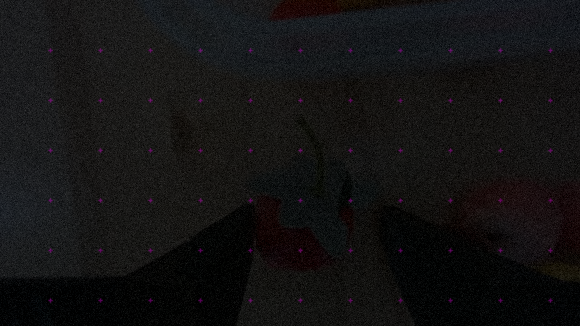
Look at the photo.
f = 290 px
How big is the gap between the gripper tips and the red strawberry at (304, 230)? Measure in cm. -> 2.5 centimetres
